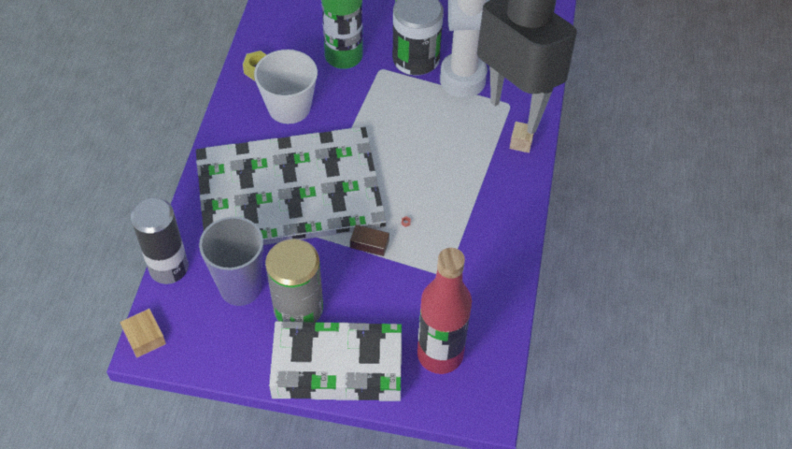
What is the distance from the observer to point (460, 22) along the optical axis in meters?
1.464

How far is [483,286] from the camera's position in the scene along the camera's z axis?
4.616 feet

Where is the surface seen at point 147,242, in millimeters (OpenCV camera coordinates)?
(-313, 23, 1313)

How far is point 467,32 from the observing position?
4.884 ft

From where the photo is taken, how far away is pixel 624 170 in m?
2.648

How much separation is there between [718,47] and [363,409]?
1.974 m

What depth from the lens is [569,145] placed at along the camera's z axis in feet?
8.824

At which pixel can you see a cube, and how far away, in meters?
(521, 137), 1.512 meters

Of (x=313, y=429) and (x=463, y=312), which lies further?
(x=313, y=429)

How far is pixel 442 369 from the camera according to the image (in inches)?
52.06

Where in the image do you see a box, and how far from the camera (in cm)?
(336, 361), 129.9 cm

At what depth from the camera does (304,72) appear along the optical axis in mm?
1550

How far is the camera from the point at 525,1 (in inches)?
39.03

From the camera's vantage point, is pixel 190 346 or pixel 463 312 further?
pixel 190 346

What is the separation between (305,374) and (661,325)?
4.365 feet

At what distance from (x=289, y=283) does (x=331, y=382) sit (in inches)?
5.20

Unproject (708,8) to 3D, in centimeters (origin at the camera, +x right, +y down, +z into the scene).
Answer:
(88.9, -61.3, 297.0)

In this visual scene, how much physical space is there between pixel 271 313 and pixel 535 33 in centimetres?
56.5

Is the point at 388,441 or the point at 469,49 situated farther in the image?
the point at 388,441
